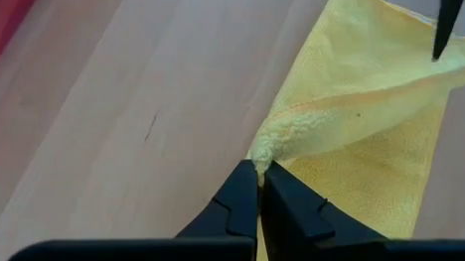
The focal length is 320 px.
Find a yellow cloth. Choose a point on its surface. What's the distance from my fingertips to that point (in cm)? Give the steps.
Where the fingertips would meet: at (257, 181), depth ~ 11.0 cm
Yellow cloth: at (356, 170), depth ~ 26.5 cm
Ahead = object depth - fingertip depth = 26.5 - 11.0 = 15.5 cm
Right of the fingertips ~ 9.6 cm
Down from the fingertips ~ 1.8 cm
Distance = sqrt(ahead**2 + right**2 + down**2) = sqrt(15.5**2 + 9.6**2 + 1.8**2) = 18.3 cm
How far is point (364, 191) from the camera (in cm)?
26.2
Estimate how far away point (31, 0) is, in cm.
27.8
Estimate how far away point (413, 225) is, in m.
0.26
